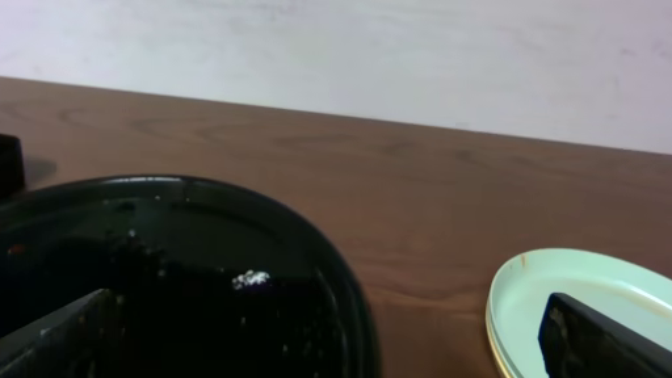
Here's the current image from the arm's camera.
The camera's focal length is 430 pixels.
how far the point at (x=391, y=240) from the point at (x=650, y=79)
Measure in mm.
433 millimeters
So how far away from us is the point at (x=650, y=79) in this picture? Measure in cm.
54.9 centimeters
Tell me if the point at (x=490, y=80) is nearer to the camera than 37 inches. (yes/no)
Yes
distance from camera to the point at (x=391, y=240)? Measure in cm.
38.6 centimeters
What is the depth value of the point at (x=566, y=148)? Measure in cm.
58.0 centimeters
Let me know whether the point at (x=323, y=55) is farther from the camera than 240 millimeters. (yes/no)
Yes
